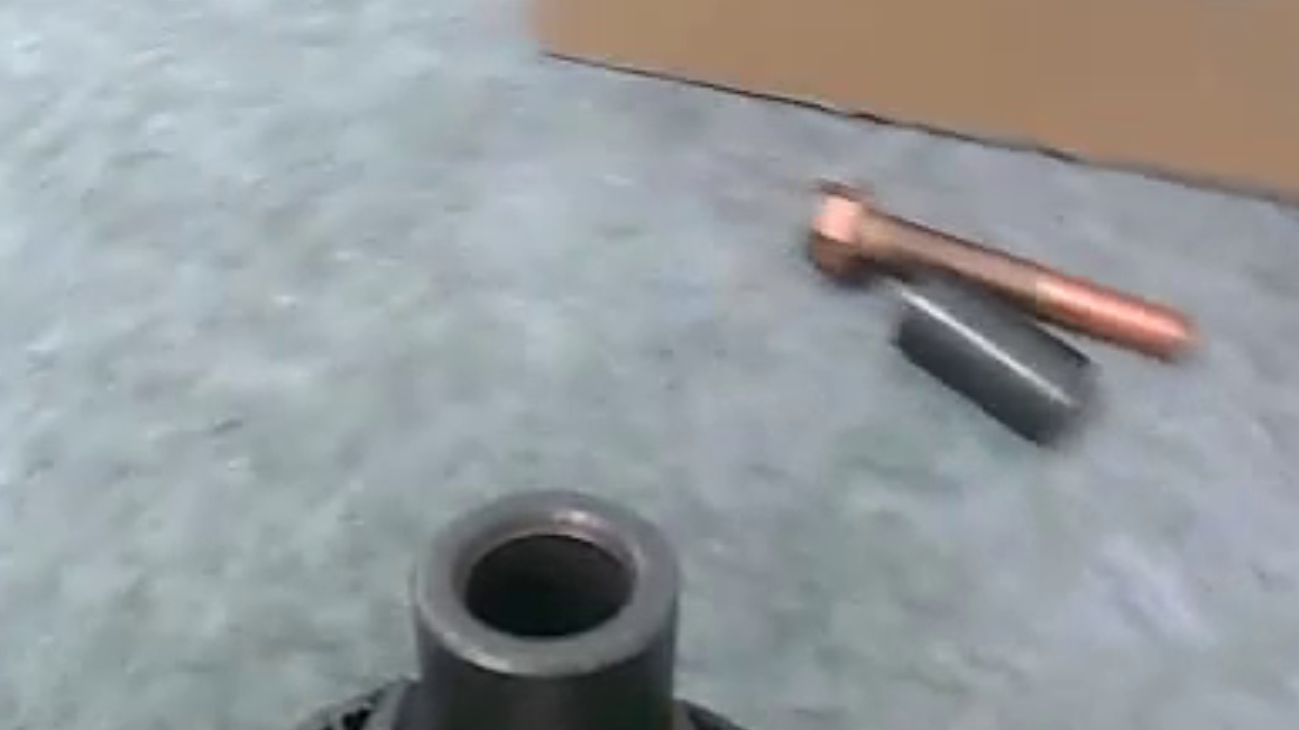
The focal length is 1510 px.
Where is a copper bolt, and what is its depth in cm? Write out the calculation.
Pixel: (856, 240)
Opposite edges: (814, 223), (1177, 356)
Span in pixels = sqrt((1177 - 814)^2 + (356 - 223)^2) = 387 px
Real span ≈ 7.4 cm
Distance from the camera = focal length * real span / span in pixels = 1510 * 7.4 / 387 = 28.9 cm
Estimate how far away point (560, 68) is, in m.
0.33
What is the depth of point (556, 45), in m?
0.33
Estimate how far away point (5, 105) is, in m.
0.31
